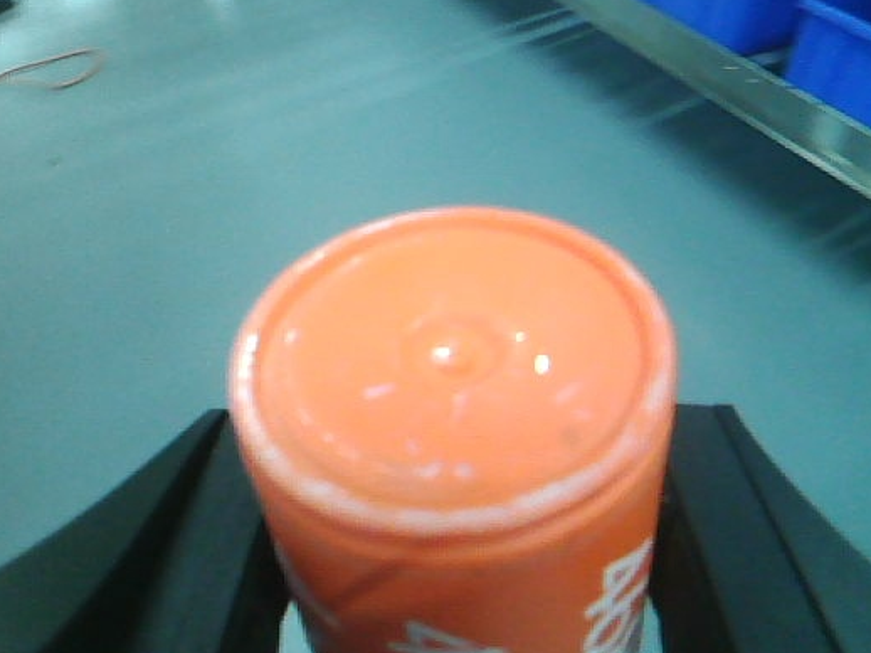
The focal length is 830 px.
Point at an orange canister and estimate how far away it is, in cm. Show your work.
Pixel: (451, 364)
Edge pixels: (237, 435), (671, 435)
Apparent size = 671 - 237 = 434 px
Actual size ≈ 4.8 cm
Distance = focal length * actual size / apparent size = 830 * 4.8 / 434 = 9.2 cm
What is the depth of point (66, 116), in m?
2.119
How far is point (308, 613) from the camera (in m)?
0.101
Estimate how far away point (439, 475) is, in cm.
8.5
